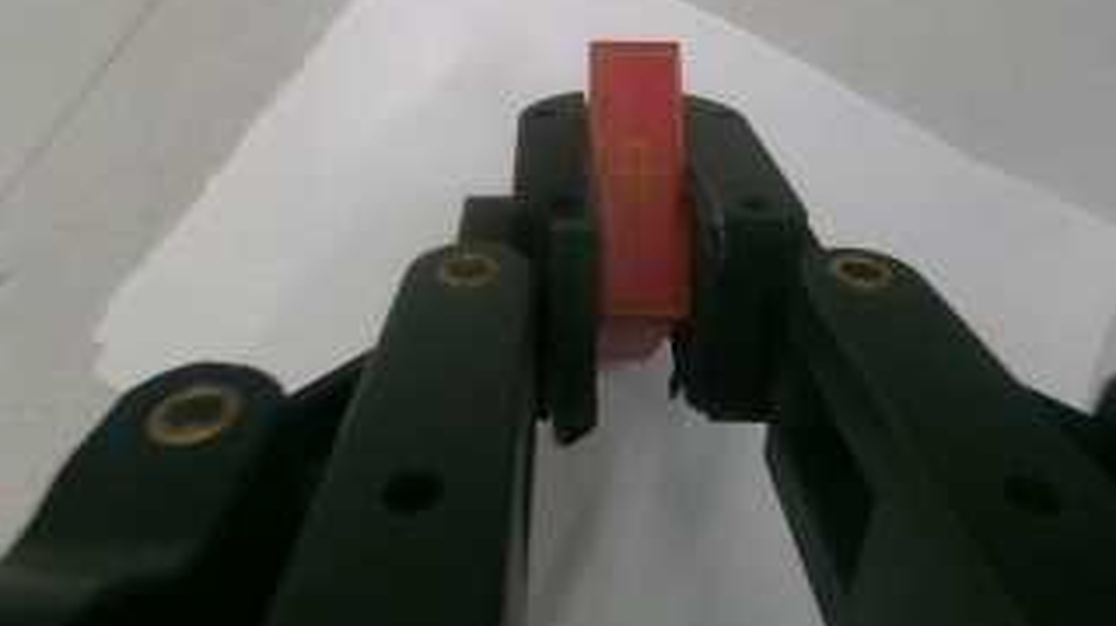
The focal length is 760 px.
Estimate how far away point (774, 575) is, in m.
0.12
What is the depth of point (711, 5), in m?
0.14
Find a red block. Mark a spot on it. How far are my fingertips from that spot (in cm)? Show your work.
Where the fingertips would meet: pixel (603, 198), depth ≈ 10.8 cm
Red block: pixel (634, 64), depth ≈ 10.4 cm
Forward = object depth − fingertip depth = 10.4 − 10.8 = -0.4 cm
Right of the fingertips ≈ 0.4 cm
Down from the fingertips ≈ -1.8 cm
Distance = √(forward² + right² + down²) = √((-0.4)² + 0.4² + (-1.8)²) = 1.9 cm
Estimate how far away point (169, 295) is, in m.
0.12
